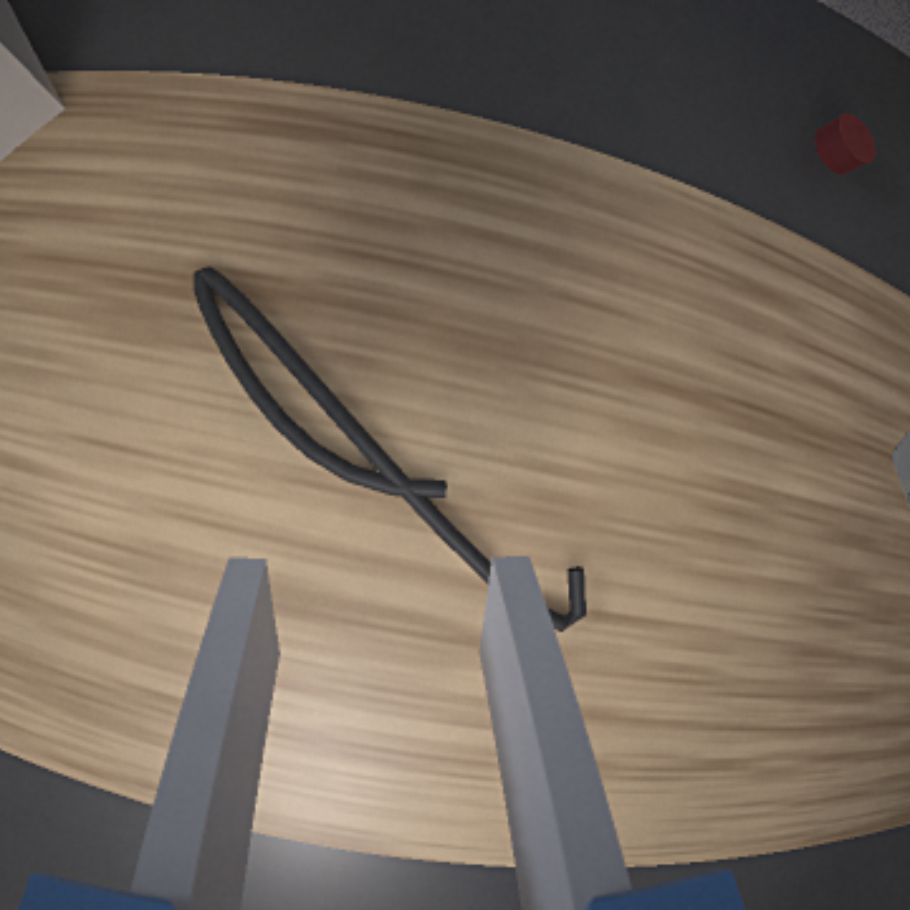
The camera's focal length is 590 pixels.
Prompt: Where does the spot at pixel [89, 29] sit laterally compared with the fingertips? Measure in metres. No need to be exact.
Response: Left by 0.10 metres

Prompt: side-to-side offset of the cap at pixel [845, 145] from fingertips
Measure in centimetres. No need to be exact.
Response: Right by 16 centimetres

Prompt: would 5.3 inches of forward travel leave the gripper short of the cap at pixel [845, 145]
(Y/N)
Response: N

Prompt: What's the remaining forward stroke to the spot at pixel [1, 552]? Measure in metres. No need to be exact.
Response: 0.04 metres

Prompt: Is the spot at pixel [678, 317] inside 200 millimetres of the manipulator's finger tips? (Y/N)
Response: Y

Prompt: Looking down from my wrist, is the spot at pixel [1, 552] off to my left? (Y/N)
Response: Y

